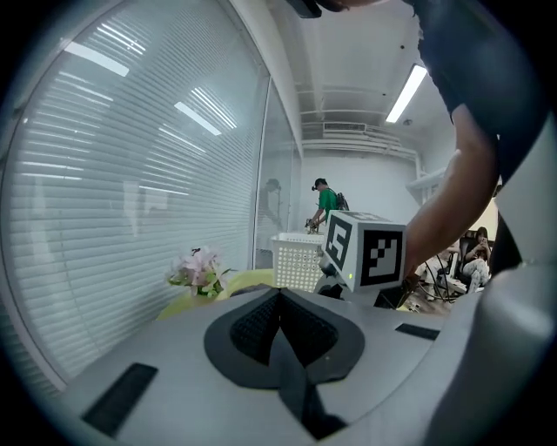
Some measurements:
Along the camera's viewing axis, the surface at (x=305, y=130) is 278.1 centimeters out.
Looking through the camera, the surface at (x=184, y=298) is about 38.9 centimeters away.
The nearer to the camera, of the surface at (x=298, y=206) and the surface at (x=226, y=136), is the surface at (x=226, y=136).
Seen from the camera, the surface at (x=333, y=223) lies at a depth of 14.8 centimeters.
